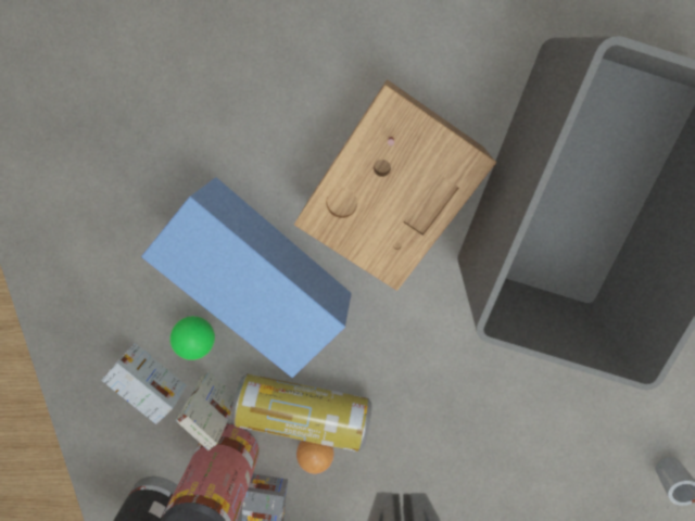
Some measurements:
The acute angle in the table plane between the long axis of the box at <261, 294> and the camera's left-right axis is 42 degrees.
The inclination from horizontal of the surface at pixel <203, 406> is 90 degrees.
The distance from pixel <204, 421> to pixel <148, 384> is 7.2 centimeters.
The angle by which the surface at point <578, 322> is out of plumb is 0 degrees.
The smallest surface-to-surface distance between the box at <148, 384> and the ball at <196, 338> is 4.3 centimeters.
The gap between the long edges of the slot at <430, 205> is 2.0 centimeters.
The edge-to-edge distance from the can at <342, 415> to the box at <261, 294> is 4.1 centimeters.
